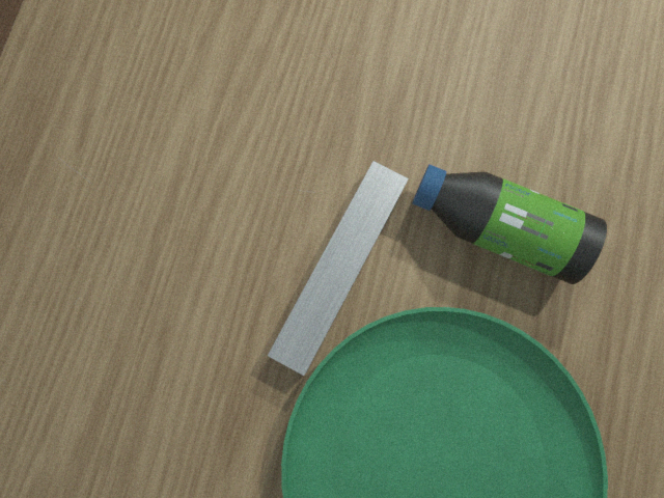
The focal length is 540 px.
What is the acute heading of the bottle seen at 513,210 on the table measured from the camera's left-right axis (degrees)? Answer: 23
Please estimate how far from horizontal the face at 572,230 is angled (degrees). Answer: 3
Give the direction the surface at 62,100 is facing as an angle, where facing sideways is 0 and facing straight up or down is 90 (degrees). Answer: 90
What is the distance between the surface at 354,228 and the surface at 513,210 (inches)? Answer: 4.2
